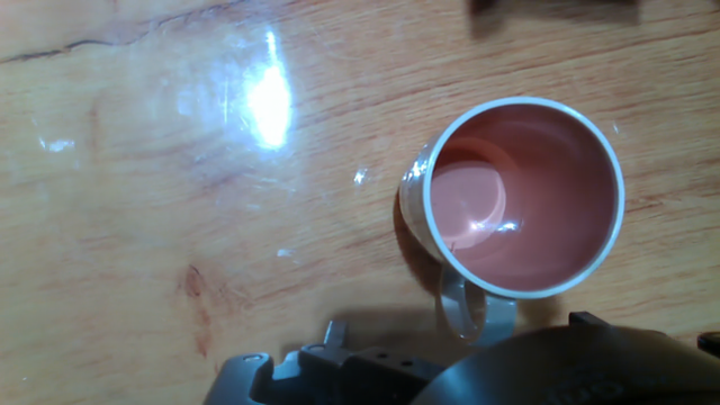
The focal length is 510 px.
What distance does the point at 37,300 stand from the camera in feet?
0.894

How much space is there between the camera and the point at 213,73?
286 millimetres

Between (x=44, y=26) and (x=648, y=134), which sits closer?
(x=44, y=26)

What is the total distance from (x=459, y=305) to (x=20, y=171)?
0.245 m

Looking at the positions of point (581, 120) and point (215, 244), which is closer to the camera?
point (581, 120)

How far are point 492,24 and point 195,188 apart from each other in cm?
20.0

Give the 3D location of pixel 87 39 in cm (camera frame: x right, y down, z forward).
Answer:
(-15.1, -8.9, 27.6)

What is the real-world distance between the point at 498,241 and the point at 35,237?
0.255 m

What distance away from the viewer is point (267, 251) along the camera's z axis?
290mm

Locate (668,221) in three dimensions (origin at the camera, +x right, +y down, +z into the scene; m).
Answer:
(0.192, 0.010, 0.325)

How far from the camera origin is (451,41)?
305mm

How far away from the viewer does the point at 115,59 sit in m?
0.278

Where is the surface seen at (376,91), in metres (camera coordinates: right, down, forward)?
(0.005, -0.066, 0.299)

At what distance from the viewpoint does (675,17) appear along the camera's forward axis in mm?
326

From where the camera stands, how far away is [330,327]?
27.9 centimetres

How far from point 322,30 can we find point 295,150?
71 millimetres

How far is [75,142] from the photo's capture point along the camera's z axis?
0.275 meters

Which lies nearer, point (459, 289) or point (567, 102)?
point (459, 289)

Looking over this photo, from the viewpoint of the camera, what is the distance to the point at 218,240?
286 mm

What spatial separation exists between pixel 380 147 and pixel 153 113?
128mm

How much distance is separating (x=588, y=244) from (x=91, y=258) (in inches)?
9.89

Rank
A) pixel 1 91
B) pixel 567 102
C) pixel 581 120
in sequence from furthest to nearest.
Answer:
pixel 567 102 → pixel 1 91 → pixel 581 120

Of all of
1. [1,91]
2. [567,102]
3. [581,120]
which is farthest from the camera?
[567,102]
